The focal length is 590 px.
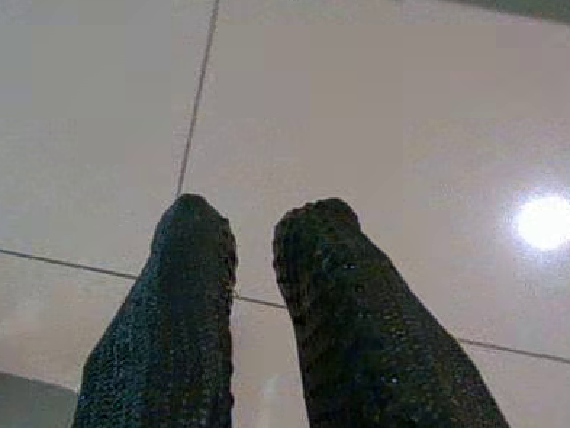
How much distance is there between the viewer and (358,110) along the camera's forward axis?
0.68 m

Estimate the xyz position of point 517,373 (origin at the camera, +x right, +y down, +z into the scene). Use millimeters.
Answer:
(255, 176, 689)

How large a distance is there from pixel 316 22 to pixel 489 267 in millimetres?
346

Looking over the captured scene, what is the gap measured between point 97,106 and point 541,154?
1.712ft

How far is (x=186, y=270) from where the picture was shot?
0.07 metres

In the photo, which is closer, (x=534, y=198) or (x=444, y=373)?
(x=444, y=373)

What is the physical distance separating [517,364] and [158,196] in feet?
1.45

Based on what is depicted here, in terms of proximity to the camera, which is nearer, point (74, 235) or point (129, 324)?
point (129, 324)

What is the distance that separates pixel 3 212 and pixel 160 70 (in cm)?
24.3

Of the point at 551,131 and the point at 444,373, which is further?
the point at 551,131

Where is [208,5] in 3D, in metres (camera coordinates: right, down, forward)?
(-0.092, -0.249, 0.674)

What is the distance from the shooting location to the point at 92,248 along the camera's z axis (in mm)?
634

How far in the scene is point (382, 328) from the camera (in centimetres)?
6.9

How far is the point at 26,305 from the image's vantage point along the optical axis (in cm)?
62.2

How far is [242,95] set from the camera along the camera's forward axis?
670mm

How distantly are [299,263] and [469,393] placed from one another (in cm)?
3.2

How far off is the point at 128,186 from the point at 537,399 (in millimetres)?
514

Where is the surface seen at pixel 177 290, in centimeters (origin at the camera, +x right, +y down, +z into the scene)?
(-1.3, 0.9, 6.8)

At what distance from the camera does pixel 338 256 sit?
0.260 feet

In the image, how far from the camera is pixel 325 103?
680mm

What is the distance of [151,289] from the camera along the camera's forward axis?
0.07m
